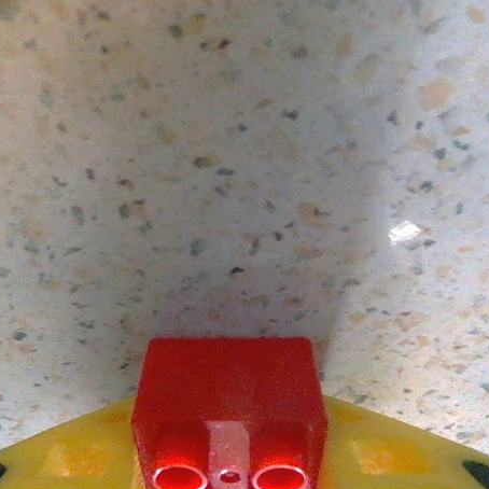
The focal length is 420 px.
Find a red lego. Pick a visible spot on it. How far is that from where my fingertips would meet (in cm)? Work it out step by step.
Where the fingertips would meet: at (231, 419), depth ≈ 9.3 cm
Red lego: at (229, 420), depth ≈ 6.5 cm
Ahead = object depth - fingertip depth = 6.5 - 9.3 = -2.8 cm
Right of the fingertips ≈ -0.1 cm
Down from the fingertips ≈ -1.0 cm
Straight-line distance = √(ahead² + right² + down²) = √((-2.8)² + (-0.1)² + (-1.0)²) = 3.0 cm
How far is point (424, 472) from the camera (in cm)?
6.2
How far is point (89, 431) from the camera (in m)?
0.073
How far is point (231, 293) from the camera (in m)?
0.077
